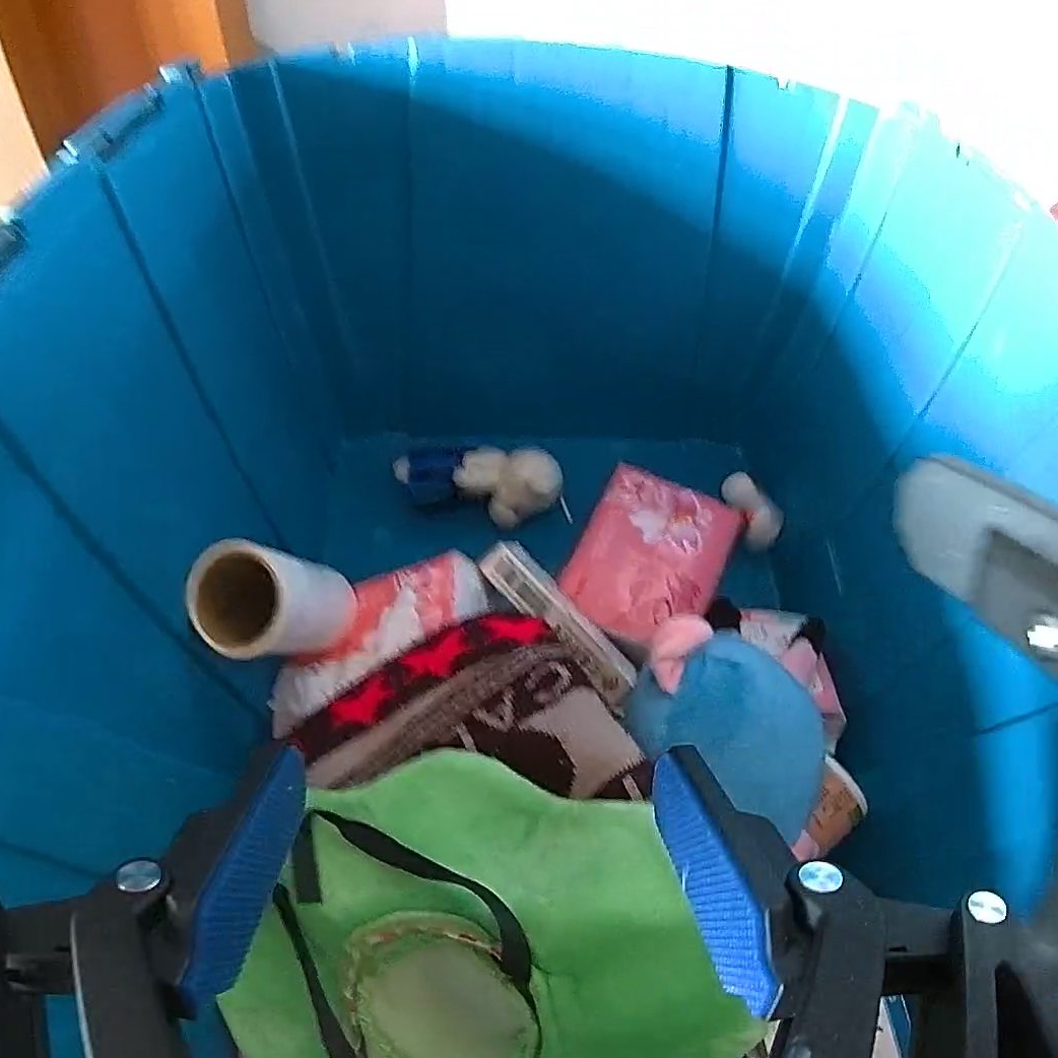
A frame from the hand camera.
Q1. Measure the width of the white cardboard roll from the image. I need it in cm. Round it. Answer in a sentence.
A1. The white cardboard roll measures 5 centimeters across.

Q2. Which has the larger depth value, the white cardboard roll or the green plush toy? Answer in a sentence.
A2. Comparing the green plush toy and the white cardboard roll, the more distant object is the white cardboard roll.

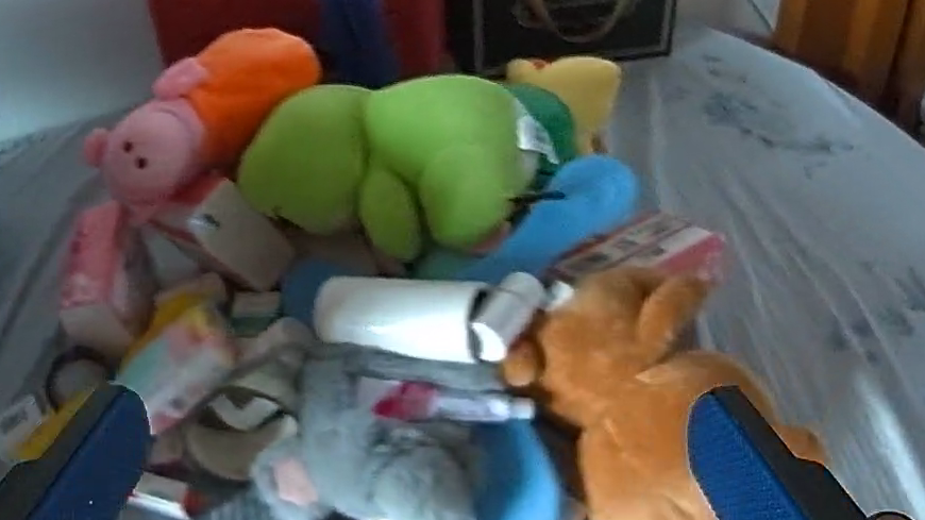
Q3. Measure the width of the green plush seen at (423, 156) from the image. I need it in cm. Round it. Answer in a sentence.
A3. The green plush seen at (423, 156) measures 11 centimeters across.

